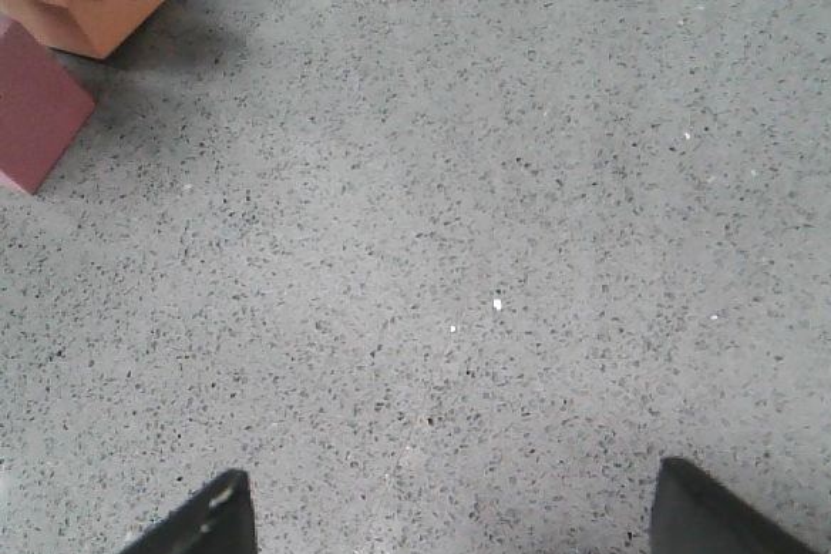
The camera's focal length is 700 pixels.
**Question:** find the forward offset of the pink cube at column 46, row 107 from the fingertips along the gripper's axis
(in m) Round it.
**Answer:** 0.26 m

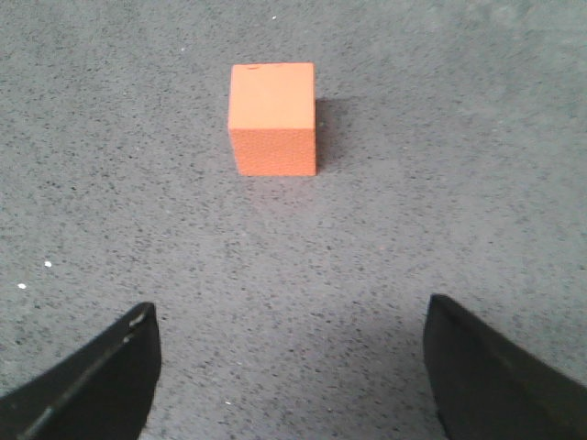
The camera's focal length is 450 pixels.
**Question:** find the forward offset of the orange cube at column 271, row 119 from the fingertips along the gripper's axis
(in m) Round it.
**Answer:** 0.21 m

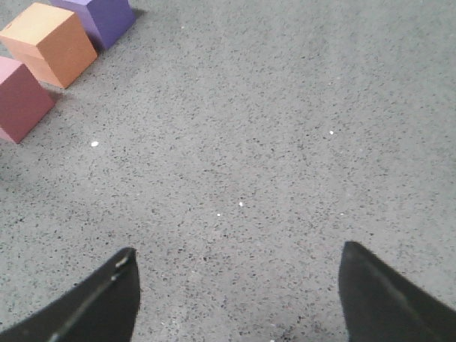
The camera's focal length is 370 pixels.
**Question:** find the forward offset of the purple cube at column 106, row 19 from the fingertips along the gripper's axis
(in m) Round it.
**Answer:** 0.37 m

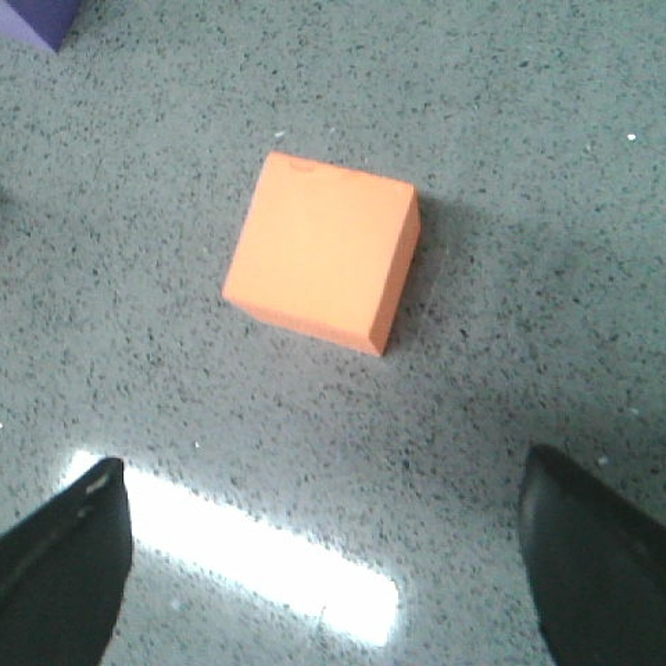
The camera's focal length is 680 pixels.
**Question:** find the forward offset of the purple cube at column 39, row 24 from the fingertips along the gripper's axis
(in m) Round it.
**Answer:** 0.27 m

